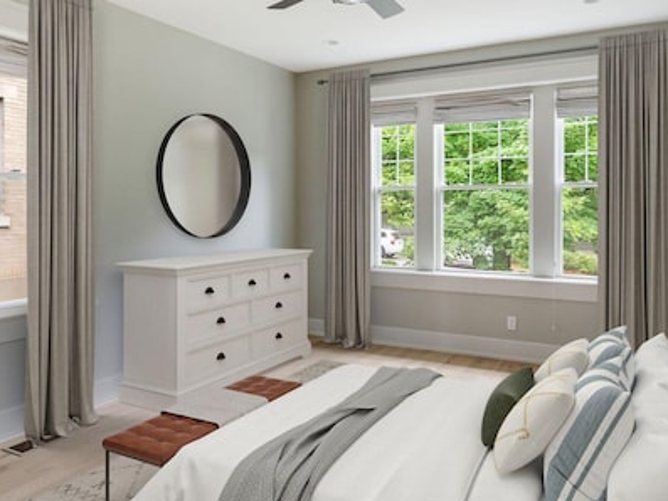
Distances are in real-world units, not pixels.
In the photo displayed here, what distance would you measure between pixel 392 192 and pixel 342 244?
729 mm

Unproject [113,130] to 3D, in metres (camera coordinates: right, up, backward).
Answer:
(-1.54, 0.84, -3.91)

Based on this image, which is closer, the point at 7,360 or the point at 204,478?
the point at 204,478

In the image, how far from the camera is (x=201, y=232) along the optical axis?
4.75 metres

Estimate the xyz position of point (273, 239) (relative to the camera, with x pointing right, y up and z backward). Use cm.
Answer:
(-61, 12, -573)

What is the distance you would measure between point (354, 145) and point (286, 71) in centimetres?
109

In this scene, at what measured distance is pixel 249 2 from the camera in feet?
12.5

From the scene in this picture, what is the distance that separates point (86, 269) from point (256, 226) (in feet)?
6.79

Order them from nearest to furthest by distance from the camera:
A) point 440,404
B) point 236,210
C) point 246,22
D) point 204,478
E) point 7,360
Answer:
point 204,478 → point 440,404 → point 7,360 → point 246,22 → point 236,210

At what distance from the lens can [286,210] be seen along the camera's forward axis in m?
5.93

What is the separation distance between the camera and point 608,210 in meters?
4.60

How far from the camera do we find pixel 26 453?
10.5 ft

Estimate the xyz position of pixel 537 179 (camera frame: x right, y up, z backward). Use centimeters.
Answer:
(175, 63, -507)

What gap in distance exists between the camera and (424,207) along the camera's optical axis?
5.56 metres

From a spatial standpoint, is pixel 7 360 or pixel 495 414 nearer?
pixel 495 414

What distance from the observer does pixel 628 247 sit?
451cm

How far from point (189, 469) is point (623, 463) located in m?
1.20

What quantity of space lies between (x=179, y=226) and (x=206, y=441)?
279 centimetres

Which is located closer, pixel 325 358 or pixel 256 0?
pixel 256 0

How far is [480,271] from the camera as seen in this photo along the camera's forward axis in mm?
5415

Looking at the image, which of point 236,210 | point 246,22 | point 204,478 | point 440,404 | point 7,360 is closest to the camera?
point 204,478

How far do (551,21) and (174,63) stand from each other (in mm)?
2894

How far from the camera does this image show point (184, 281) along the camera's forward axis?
12.4ft
